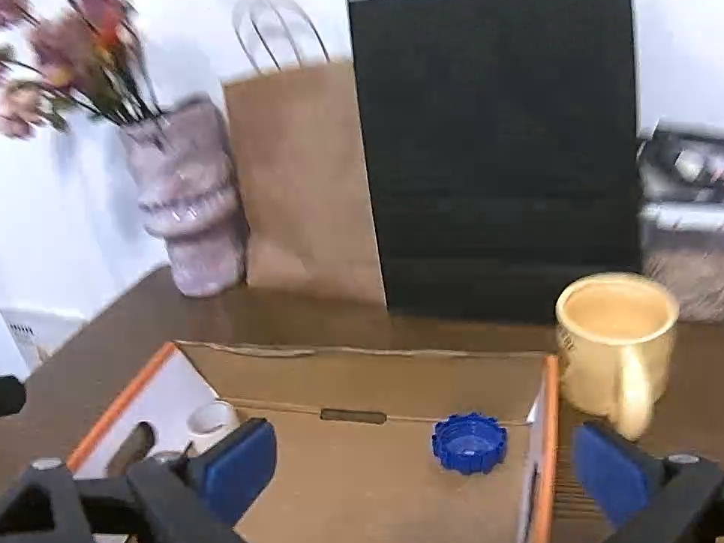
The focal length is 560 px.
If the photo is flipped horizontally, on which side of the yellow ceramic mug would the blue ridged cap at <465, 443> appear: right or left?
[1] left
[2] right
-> 2
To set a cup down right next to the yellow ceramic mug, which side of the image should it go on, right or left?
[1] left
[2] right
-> 2
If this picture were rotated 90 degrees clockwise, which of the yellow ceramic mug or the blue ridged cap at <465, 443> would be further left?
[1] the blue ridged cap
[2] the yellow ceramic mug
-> 1
